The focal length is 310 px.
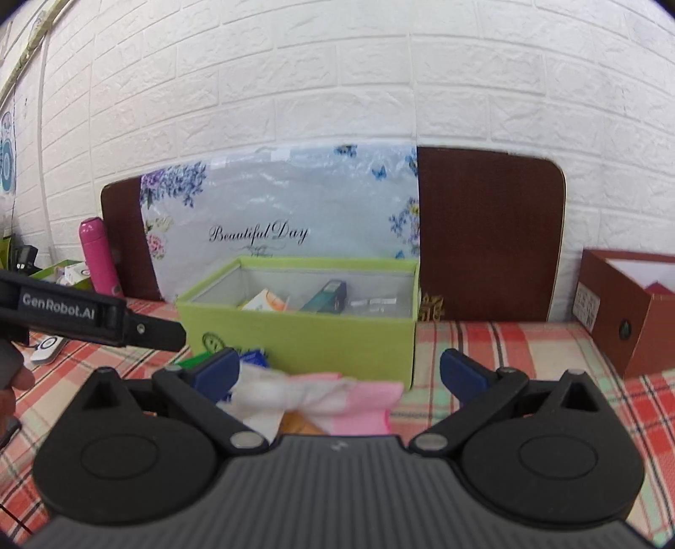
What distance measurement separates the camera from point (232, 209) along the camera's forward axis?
0.455m

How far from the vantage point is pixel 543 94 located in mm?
315

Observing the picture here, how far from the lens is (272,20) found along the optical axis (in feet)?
1.179

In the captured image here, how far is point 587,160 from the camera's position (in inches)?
12.90

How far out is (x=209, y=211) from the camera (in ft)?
1.527

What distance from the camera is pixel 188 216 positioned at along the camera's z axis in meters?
0.478

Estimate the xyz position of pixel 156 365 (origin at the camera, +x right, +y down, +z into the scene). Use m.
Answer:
(-0.244, 0.124, 0.361)

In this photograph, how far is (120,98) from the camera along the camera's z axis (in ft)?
1.502

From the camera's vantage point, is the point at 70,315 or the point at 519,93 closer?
the point at 70,315

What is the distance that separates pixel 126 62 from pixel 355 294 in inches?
25.83

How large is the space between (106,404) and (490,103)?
47.2 cm

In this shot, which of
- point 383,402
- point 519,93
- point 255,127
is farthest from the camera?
point 255,127

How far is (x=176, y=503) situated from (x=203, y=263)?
0.513m

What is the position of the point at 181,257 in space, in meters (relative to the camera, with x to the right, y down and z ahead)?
(-0.278, -0.028, 0.510)

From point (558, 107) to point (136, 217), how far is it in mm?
740

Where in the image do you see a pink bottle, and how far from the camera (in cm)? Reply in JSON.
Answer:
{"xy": [99, 257], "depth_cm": 50.7}

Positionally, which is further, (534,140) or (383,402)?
(534,140)

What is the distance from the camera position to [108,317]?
0.362 feet
